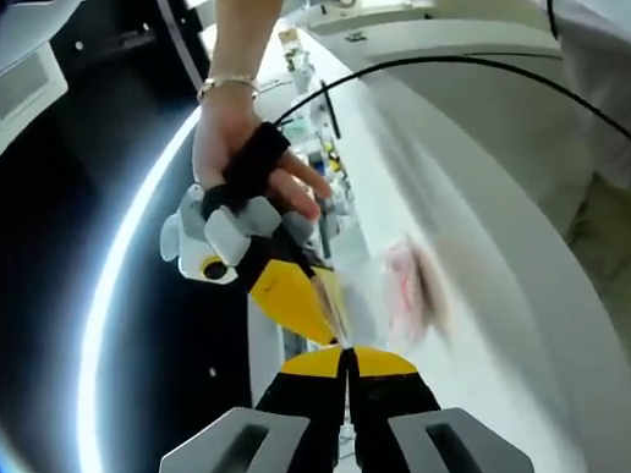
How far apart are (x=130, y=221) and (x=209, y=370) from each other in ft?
6.456

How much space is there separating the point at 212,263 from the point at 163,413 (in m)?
2.929

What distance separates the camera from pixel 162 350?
2.318m

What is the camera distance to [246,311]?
3905 mm

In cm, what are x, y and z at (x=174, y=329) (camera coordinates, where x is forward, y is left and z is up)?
(261.3, 168.5, -107.0)

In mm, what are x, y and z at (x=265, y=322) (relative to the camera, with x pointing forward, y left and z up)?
(3640, 743, -1240)

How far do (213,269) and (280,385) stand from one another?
118mm

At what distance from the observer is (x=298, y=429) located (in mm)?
50

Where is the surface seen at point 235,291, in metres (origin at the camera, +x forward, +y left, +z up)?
(3.899, 1.264, -0.849)

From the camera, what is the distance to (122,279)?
7.206ft

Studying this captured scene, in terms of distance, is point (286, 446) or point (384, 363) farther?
point (384, 363)

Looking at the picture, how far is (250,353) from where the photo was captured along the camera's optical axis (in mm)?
3412

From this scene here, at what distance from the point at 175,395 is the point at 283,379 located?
3091 mm

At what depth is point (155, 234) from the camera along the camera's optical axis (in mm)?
2884

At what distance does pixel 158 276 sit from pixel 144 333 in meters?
0.728

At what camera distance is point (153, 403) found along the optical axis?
1.859 m

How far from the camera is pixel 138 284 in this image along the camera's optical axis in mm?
2391

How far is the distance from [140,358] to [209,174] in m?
2.845

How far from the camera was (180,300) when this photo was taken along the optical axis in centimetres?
288.8
